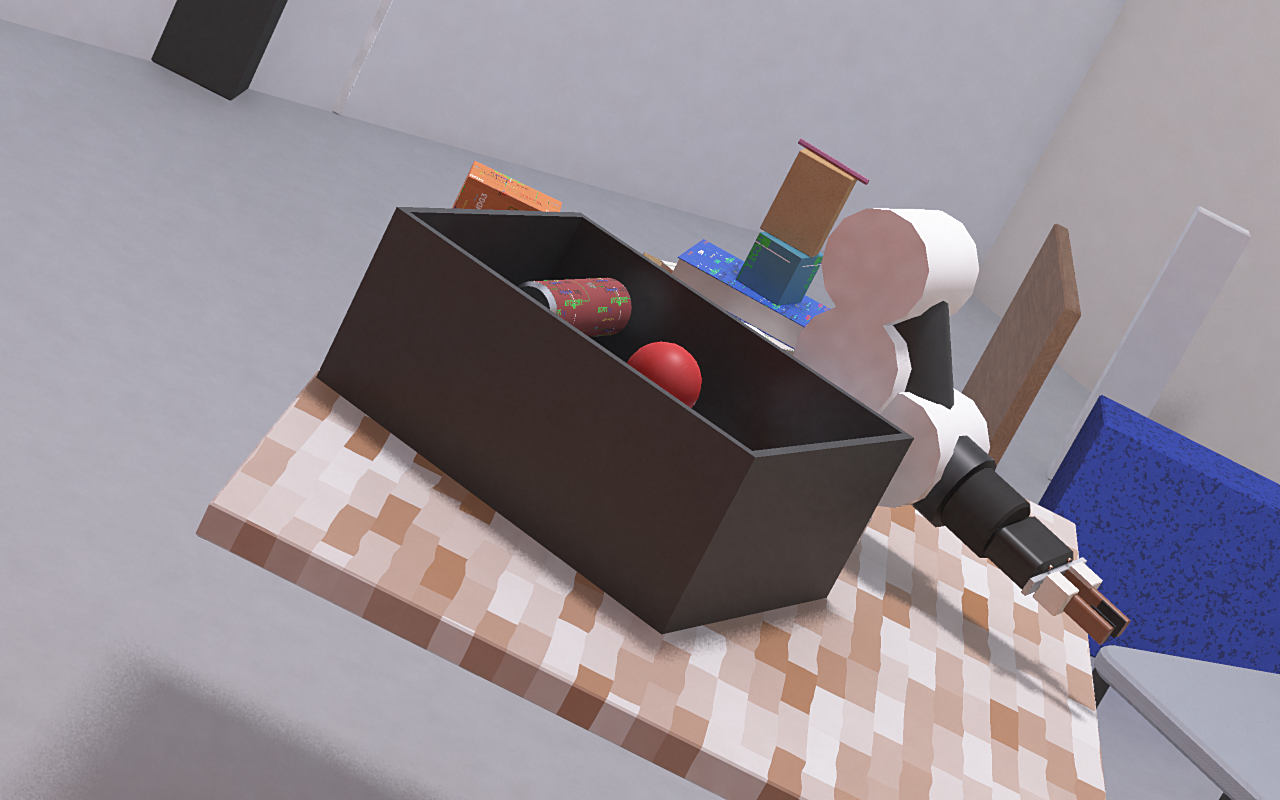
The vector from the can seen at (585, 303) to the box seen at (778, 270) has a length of 0.37 m.
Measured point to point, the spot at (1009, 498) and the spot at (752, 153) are 4.01 m apart.
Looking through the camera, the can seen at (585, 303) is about 2.57 m away.
